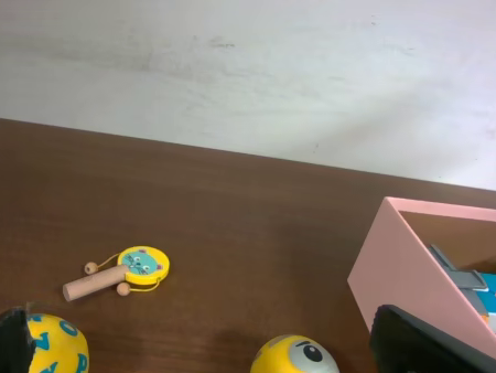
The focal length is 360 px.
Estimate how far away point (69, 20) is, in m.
0.547
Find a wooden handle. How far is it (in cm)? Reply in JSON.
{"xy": [121, 274], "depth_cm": 32.4}
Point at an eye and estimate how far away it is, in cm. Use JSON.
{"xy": [313, 354], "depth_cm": 22.3}
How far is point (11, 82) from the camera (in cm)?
60.4
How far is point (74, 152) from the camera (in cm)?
55.4
